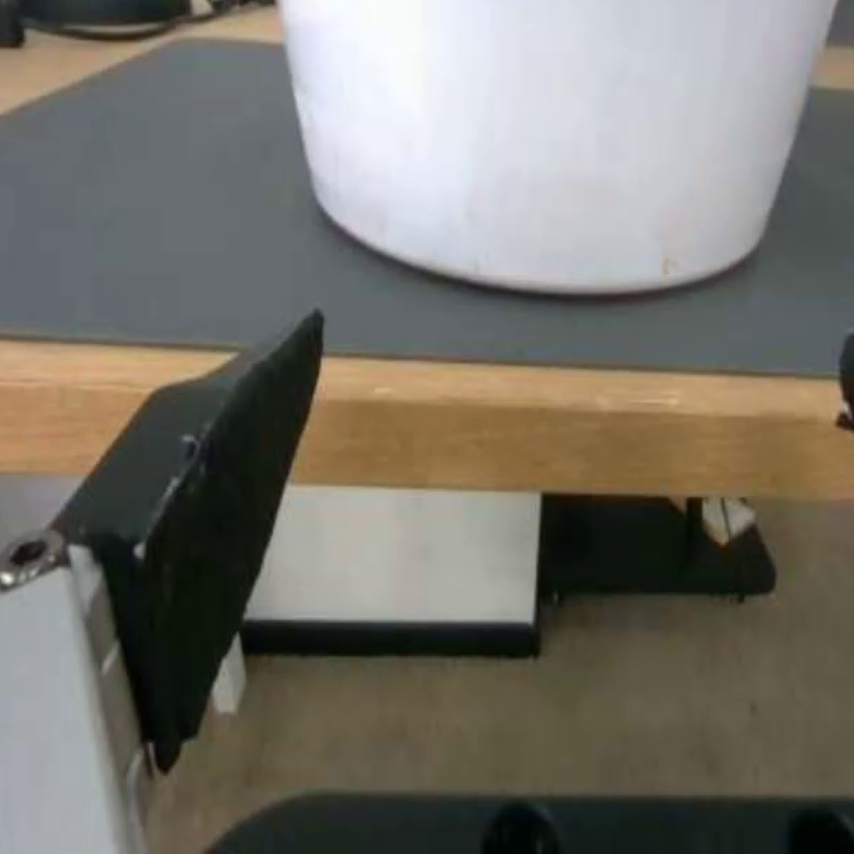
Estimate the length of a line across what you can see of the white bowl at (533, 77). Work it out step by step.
Actual span: about 17.9 cm
Opposite edges: (288, 60), (804, 97)
Apparent span = sqrt((804 - 288)^2 + (97 - 60)^2) = 517 px
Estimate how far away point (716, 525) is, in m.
1.250
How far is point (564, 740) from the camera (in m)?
1.000
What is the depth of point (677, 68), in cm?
19.9
